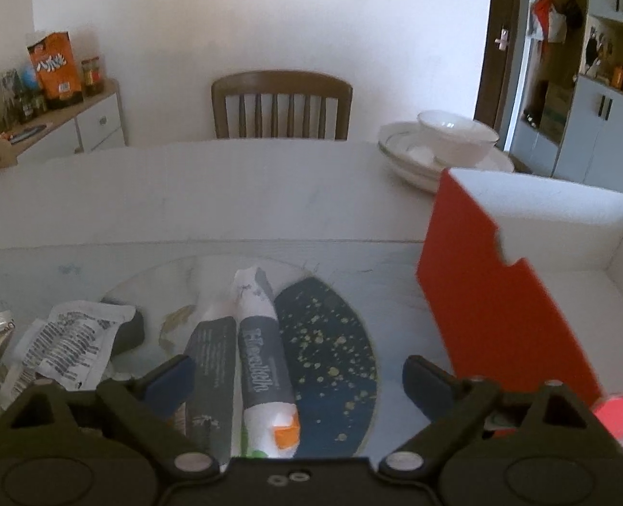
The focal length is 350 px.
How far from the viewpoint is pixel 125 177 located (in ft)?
1.557

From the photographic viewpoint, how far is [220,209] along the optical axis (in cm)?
40.3

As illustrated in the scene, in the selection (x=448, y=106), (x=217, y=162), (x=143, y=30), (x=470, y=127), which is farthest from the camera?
(x=448, y=106)

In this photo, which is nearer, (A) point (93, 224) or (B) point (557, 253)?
(B) point (557, 253)

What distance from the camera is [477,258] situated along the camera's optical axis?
8.41 inches

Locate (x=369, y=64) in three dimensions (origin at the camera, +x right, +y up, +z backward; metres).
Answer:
(0.195, 0.632, -1.066)

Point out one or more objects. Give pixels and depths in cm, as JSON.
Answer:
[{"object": "red cardboard box", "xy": [491, 303], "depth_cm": 19.6}, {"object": "dark blue speckled mat", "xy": [332, 361], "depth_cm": 24.4}]

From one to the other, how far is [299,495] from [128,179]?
524mm

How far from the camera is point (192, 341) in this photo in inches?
8.27

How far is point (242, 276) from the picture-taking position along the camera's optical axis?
7.69 inches

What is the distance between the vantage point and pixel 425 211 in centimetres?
41.6

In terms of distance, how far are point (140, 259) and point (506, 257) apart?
0.315 meters

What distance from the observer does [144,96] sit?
3.552 feet

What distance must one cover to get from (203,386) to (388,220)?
27.9 centimetres

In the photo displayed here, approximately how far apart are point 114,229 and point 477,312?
14.79 inches

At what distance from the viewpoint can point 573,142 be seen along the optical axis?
185.4cm

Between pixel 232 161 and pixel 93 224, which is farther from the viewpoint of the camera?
pixel 232 161

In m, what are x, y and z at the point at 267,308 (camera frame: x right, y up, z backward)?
(-0.023, -0.029, -0.184)
